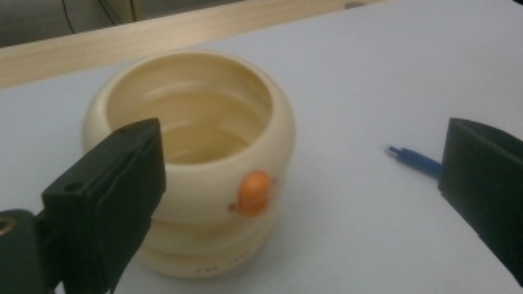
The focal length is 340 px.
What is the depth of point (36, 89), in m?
0.287
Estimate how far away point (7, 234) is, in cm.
5.5
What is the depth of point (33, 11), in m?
1.493
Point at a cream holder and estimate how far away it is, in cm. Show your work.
Location: (215, 101)
Endpoints: (154, 58), (249, 255)
Size in pixels = √((249 − 154)² + (255 − 58)²) = 219 px
Real size ≈ 12.7 cm
Depth = focal length × real size / size in pixels = 340 × 12.7 / 219 = 19.7 cm
